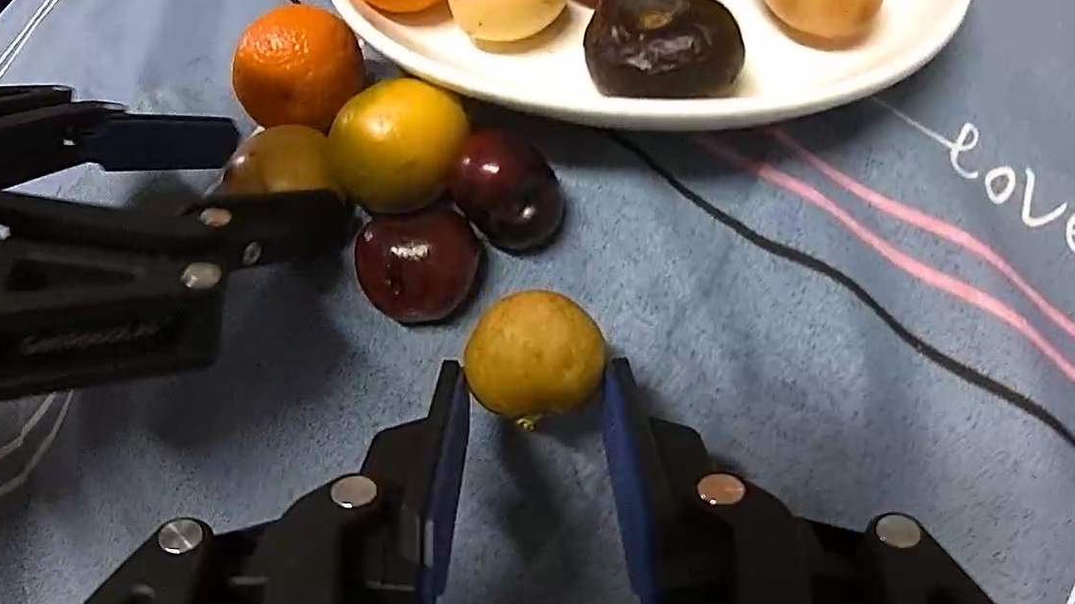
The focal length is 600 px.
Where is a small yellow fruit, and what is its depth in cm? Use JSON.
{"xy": [536, 352], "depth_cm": 11.0}
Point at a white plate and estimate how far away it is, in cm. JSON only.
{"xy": [925, 23], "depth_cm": 14.9}
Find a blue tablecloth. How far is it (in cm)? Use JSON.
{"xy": [886, 332], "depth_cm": 13.2}
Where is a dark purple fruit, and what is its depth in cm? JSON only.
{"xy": [664, 38], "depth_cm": 15.2}
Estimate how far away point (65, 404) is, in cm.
15.3
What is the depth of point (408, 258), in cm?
14.4
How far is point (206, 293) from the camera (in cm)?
9.5
